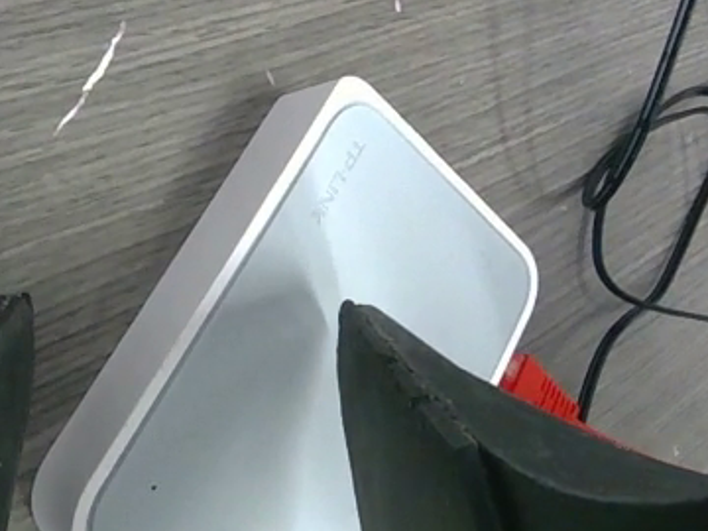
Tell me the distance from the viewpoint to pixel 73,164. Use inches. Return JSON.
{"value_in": 5.9}

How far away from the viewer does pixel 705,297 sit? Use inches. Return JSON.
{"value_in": 12.2}

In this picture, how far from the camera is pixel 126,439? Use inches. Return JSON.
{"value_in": 5.3}

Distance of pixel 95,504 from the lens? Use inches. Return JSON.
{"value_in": 5.2}

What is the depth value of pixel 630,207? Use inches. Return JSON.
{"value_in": 10.9}

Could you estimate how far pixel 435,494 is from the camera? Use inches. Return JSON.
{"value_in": 3.7}

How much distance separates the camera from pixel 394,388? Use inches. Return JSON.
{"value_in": 4.4}

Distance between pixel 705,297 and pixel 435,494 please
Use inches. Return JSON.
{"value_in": 9.5}

